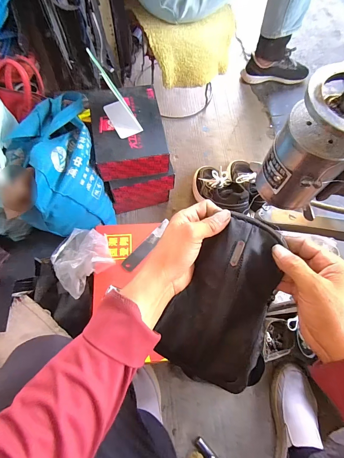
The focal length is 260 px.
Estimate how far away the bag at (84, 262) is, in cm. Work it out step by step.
Endpoints: (59, 282), (105, 237)
Actual span ≈ 15.3 cm
Span in pixels = √((105 - 59)² + (282 - 237)²) = 64 px
Distance from the camera = focal length × actual span / span in pixels = 260 × 15.3 / 64 = 62.2 cm
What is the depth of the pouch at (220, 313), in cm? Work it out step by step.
Endpoints: (270, 225), (194, 378)
Actual span ≈ 22.1 cm
Span in pixels = √((270 - 194)² + (378 - 225)²) = 171 px
Distance from the camera = focal length × actual span / span in pixels = 260 × 22.1 / 171 = 33.6 cm
